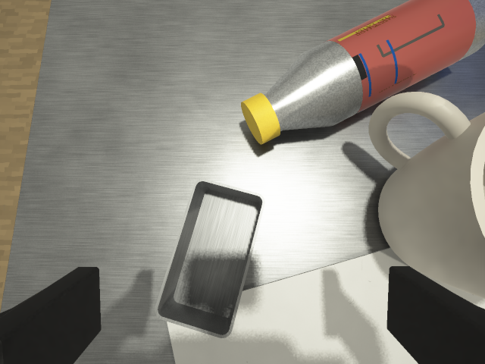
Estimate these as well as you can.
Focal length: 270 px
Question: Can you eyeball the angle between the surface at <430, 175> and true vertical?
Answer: About 2 degrees.

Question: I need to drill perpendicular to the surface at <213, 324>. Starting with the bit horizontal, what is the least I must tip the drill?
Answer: About 0 degrees.

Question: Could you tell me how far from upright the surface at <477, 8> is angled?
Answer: About 71 degrees.

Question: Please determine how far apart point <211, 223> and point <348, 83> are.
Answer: About 12 centimeters.

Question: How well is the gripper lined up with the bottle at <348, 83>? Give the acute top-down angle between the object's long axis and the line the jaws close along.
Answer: About 28 degrees.

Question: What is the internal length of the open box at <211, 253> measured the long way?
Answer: About 8 centimeters.

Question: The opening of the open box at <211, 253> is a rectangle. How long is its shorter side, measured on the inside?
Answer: About 4 centimeters.

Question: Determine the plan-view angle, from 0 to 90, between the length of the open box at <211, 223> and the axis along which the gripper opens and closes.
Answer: About 75 degrees.

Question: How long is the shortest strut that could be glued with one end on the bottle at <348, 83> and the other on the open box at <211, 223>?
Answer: About 3 centimeters.

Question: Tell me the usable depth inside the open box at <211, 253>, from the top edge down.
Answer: About 3 centimeters.

